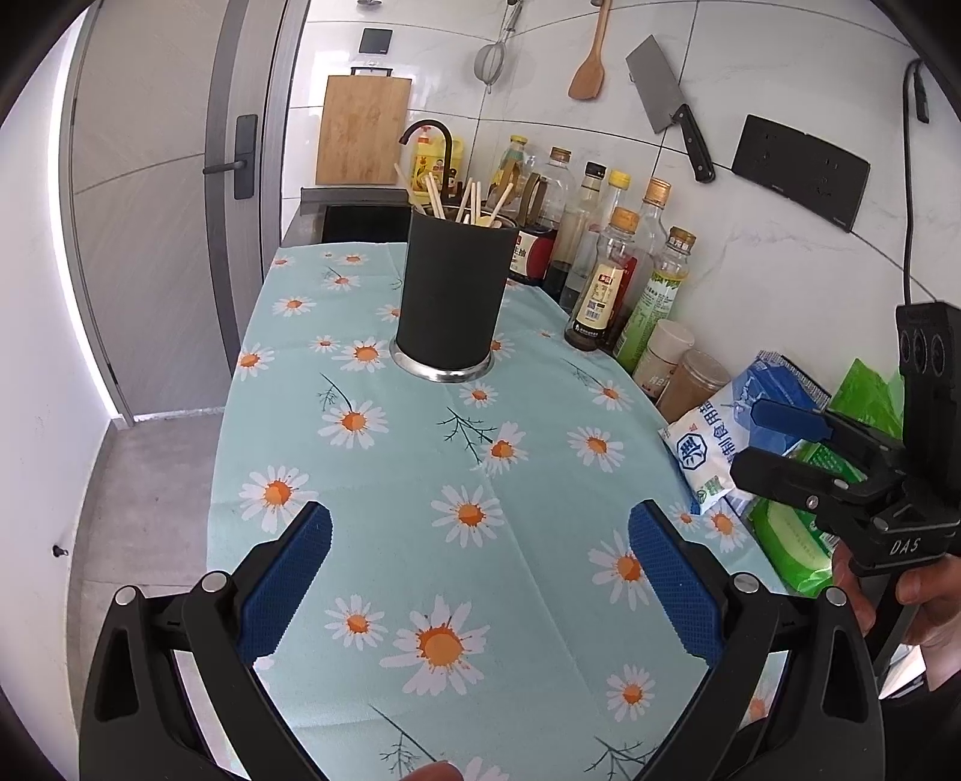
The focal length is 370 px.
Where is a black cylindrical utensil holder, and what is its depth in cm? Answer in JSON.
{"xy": [449, 295], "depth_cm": 33.6}
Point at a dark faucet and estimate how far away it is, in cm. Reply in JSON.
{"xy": [447, 160], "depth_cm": 88.9}
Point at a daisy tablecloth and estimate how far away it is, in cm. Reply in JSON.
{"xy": [421, 481], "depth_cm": 28.7}
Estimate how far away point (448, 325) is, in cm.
35.7
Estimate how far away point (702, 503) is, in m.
0.31
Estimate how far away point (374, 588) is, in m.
0.21
